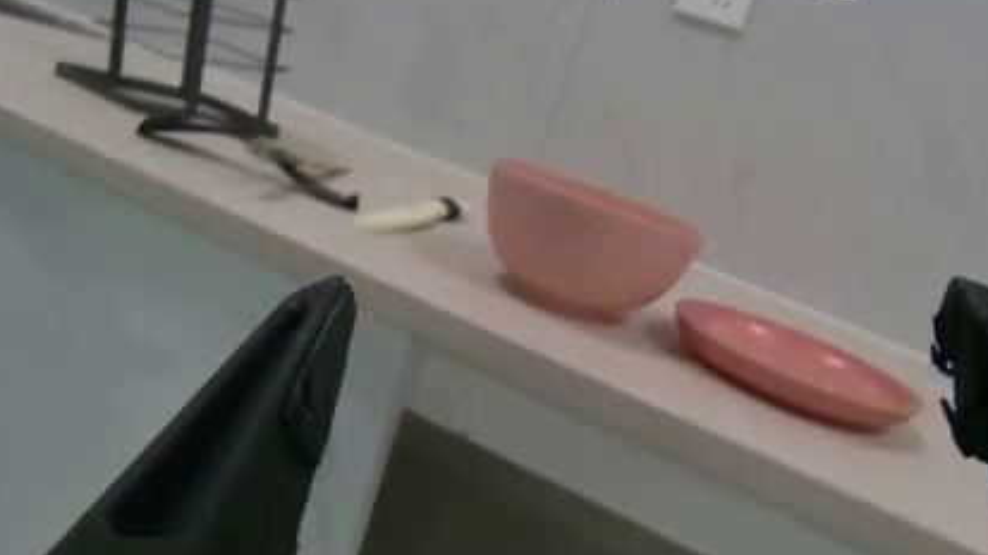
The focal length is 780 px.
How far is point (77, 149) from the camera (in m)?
0.473
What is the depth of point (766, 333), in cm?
55.1
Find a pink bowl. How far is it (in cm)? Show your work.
Location: (594, 252)
Opposite edges: (488, 216), (670, 284)
Size in the image = sqrt((670 - 488)^2 + (284 - 216)^2) = 194 px
Real size ≈ 11.9 cm
Depth = focal length * real size / size in the image = 780 * 11.9 / 194 = 47.8 cm
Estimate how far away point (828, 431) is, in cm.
41.5
